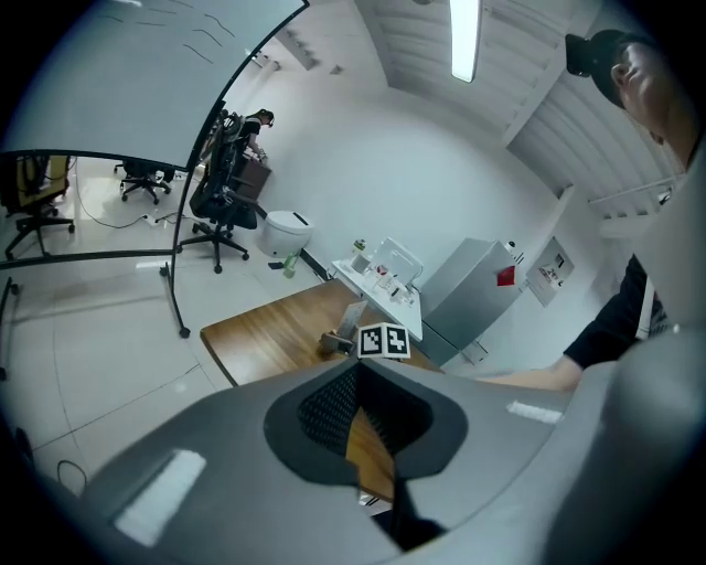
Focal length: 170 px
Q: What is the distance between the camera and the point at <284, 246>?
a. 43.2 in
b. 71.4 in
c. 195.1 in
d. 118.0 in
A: b
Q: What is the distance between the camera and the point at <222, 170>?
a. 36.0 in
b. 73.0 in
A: a
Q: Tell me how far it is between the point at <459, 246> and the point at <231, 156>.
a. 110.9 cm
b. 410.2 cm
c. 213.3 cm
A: c
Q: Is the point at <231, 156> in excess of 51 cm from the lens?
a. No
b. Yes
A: b
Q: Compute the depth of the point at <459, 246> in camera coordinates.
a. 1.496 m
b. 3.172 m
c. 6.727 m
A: a
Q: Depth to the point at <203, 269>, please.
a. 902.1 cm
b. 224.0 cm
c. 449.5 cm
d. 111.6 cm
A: d
